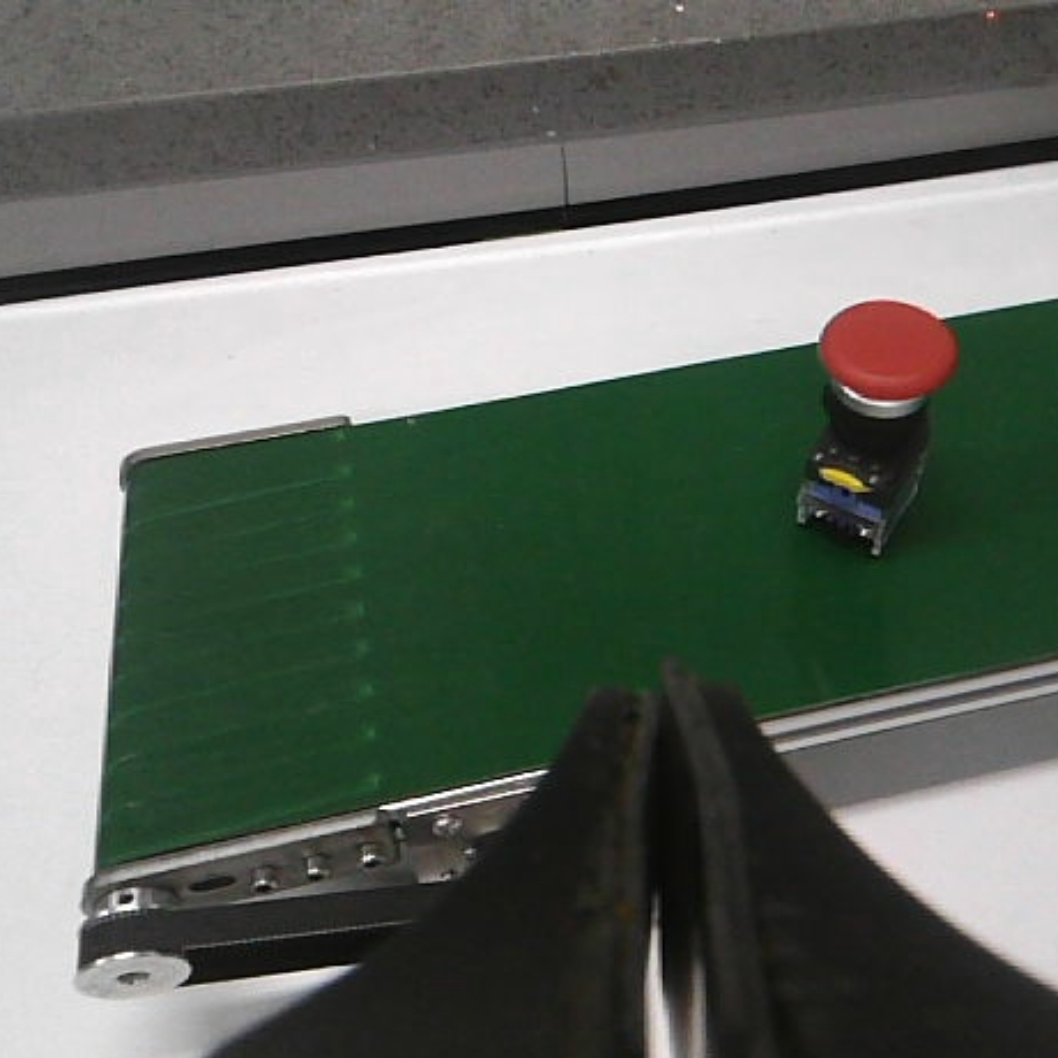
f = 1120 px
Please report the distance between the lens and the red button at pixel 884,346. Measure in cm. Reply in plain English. The red button at pixel 884,346 lies at roughly 30.7 centimeters from the camera.
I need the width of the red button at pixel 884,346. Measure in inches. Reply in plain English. The estimated width of the red button at pixel 884,346 is 1.4 inches.
